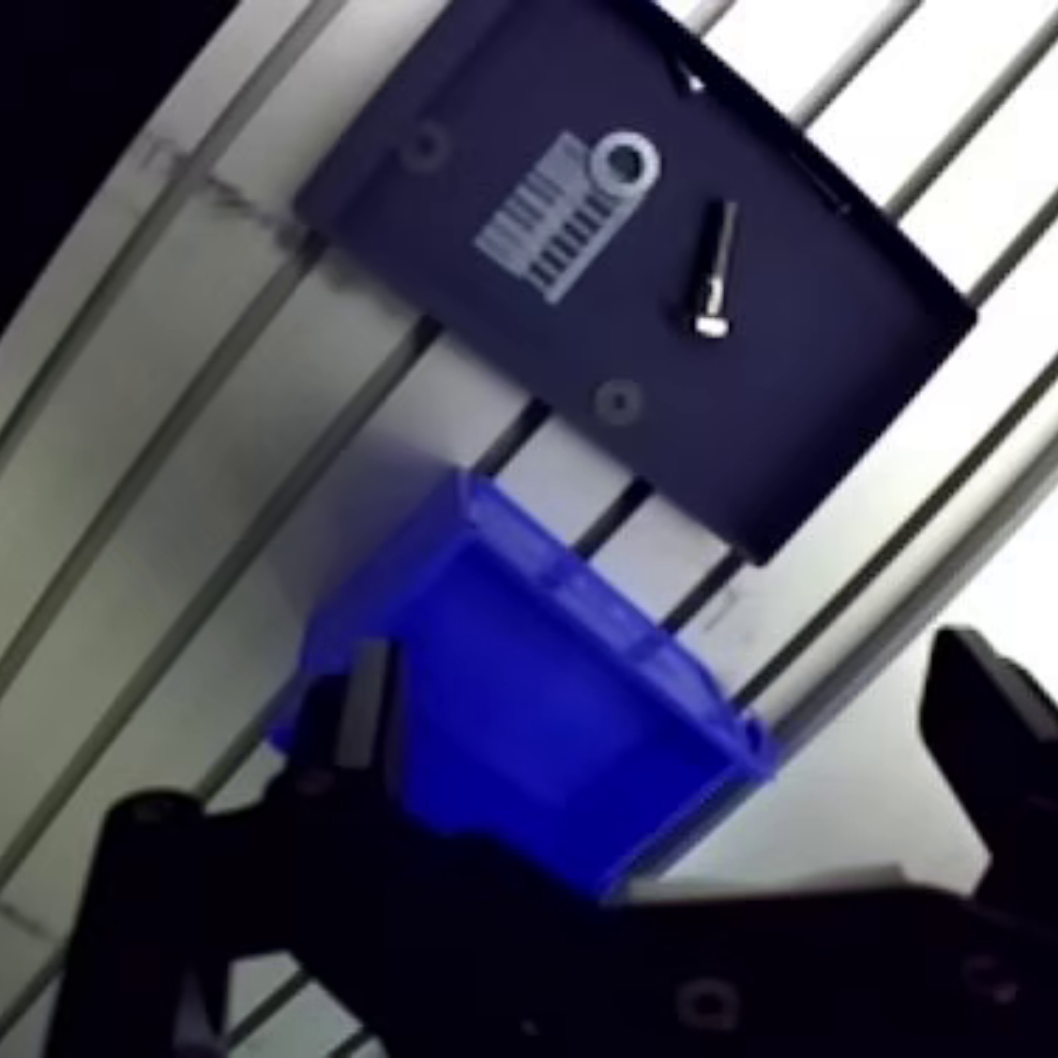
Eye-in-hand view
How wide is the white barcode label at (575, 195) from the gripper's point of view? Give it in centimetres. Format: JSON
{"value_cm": 3.6}

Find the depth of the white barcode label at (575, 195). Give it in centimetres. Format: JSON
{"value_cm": 35.3}

